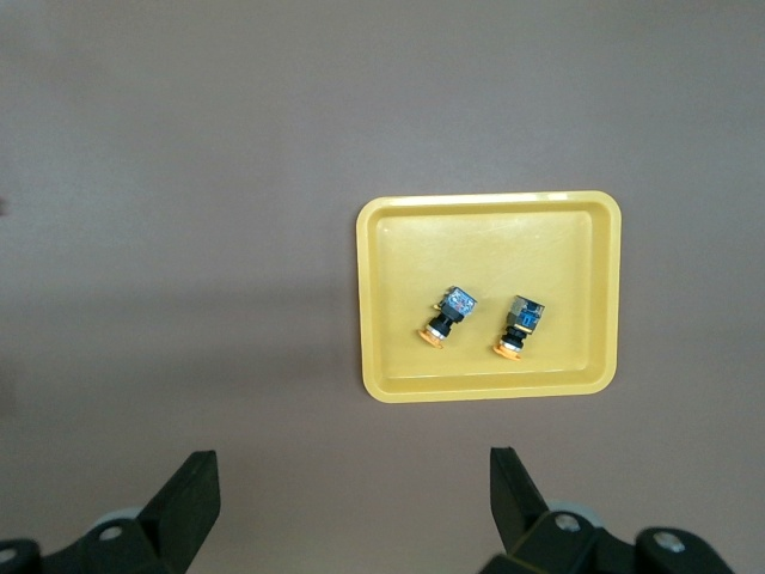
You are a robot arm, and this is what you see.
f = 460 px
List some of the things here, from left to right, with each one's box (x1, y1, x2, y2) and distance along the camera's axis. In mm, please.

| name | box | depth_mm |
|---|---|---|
| yellow tray | [356, 191, 620, 403] | 608 |
| small blue toy figure | [417, 287, 477, 349] | 584 |
| small blue toy figure | [494, 295, 545, 361] | 583 |

